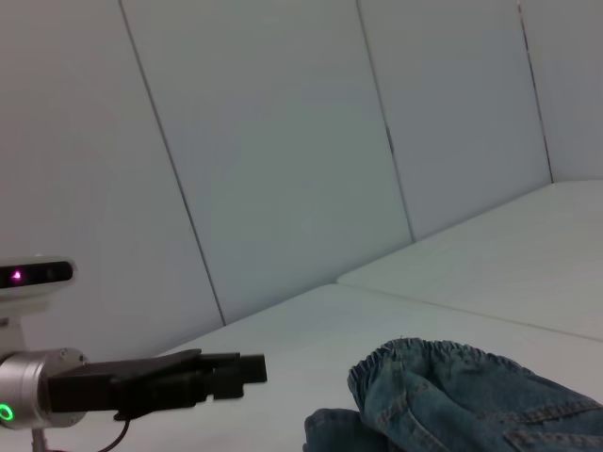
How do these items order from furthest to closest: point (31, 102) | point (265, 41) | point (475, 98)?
point (475, 98) → point (265, 41) → point (31, 102)

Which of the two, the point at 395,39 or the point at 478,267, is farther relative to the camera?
the point at 395,39

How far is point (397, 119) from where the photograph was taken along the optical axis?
3.391ft

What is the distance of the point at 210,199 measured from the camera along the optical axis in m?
0.901

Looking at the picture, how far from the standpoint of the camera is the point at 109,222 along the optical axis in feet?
2.746

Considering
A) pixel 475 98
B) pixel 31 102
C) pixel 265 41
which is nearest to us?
pixel 31 102

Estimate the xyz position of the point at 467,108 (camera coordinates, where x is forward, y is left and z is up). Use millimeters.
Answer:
(1099, -308, 228)

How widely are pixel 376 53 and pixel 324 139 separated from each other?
182mm

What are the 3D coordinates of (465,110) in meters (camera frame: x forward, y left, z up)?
(1.097, -0.304, 0.224)

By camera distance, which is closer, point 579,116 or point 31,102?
point 31,102

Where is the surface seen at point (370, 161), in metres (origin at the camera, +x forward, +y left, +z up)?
(1.018, -0.114, 0.118)

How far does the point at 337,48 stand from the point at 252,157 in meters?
0.241

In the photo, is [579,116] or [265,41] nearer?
[265,41]

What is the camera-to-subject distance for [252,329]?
0.855 m

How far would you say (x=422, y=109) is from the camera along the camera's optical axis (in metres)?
1.054

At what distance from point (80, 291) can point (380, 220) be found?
51.6cm

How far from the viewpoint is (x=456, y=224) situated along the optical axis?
1115mm

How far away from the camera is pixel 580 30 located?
3.445 feet

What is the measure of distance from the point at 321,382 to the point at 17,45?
0.591 meters

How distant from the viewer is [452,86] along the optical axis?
107.8 cm

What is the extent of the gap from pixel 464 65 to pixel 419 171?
0.727ft

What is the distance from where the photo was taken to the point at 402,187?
105.4 centimetres

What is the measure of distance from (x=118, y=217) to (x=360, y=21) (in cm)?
52.2
